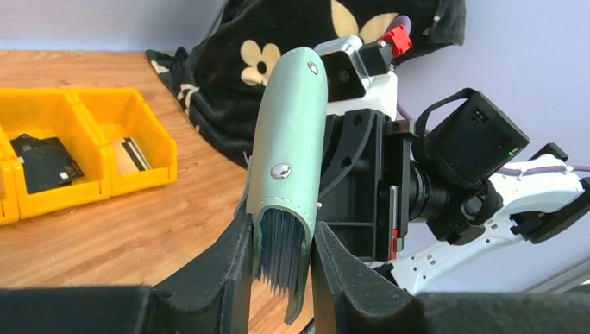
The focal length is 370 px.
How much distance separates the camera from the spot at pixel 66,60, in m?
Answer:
0.719 m
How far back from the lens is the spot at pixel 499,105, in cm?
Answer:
75.2 cm
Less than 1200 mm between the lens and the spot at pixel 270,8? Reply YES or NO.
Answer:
YES
